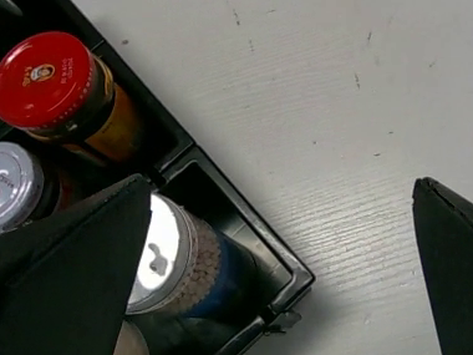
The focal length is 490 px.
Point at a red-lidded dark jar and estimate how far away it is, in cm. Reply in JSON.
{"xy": [54, 90], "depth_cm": 29.0}
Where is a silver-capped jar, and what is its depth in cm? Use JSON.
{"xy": [4, 188], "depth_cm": 31.6}
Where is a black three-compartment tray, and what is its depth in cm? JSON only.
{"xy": [45, 5], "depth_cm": 41.7}
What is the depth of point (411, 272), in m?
0.348
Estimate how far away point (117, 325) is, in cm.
12.5
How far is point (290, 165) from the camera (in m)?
0.395
